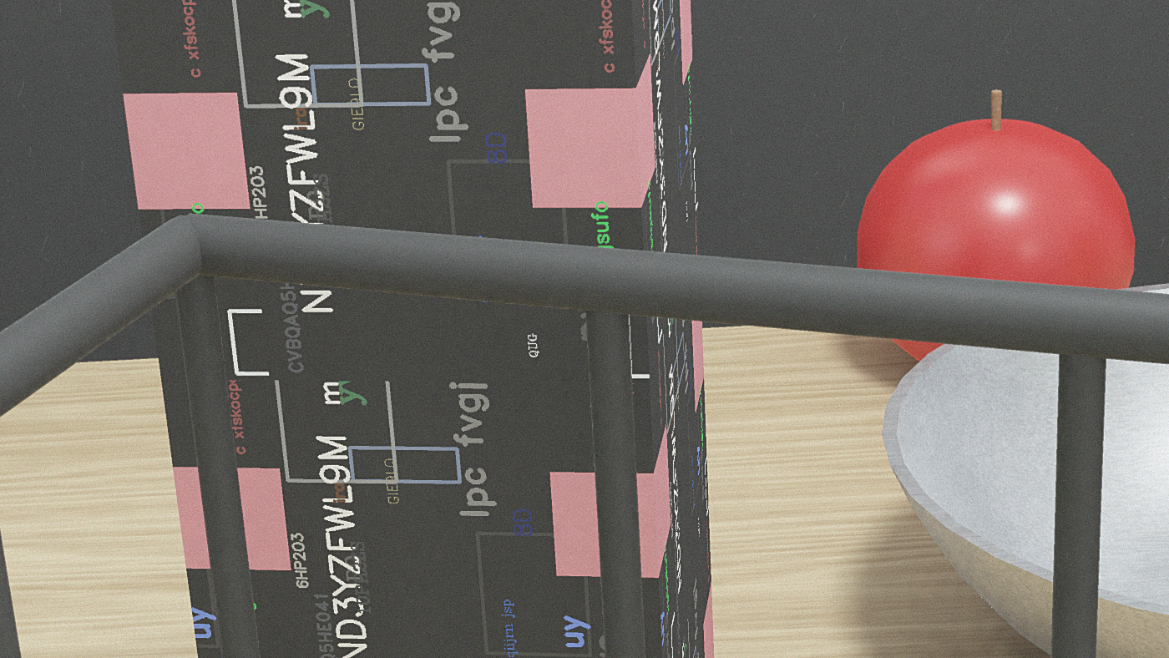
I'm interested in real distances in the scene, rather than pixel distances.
Input: If I drew a straight line from pixel [1163, 537] to pixel [205, 392], how long would it be?
Output: 31 cm
Input: I'd like the distance from the camera to pixel [326, 105].
Output: 31 cm
Input: Which one is closer to the lens, pixel [908, 281] or pixel [954, 389], in this image?
Output: Pixel [908, 281]
Input: what is distance of pixel [243, 306] to the camera
Output: 33 cm
